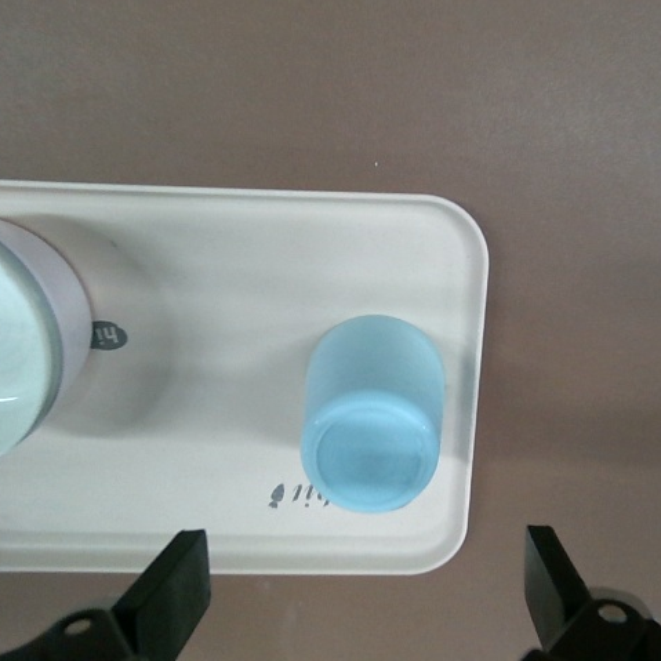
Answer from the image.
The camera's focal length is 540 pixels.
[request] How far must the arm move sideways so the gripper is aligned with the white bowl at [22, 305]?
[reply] About 14.5 cm left.
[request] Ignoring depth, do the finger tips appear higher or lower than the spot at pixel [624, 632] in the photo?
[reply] In the photo, the finger tips appear higher than the spot at pixel [624, 632].
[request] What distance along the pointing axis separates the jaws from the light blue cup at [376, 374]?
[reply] 6.5 cm in the pointing direction.
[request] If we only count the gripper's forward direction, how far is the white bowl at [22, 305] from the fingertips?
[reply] Something like 5.9 cm.
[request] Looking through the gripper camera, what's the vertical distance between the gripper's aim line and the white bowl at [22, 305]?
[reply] 7.0 cm up in the wrist view.
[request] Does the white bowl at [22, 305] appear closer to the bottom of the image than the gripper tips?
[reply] No.
